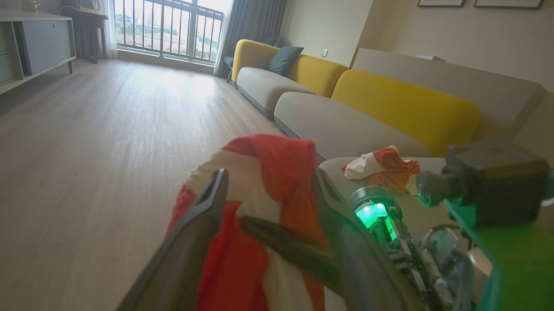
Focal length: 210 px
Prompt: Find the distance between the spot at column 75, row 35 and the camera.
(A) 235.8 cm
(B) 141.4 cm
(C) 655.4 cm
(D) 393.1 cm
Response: (A)

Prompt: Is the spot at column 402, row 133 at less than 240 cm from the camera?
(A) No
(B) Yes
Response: (B)

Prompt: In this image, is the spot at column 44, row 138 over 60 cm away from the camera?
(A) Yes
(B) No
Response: (A)

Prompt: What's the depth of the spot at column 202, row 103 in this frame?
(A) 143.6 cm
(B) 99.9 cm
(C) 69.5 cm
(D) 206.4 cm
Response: (D)

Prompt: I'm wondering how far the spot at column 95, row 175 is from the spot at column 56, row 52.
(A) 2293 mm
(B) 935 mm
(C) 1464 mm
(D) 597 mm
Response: (C)

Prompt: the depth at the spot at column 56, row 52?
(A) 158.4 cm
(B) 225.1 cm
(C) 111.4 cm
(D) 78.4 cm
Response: (A)

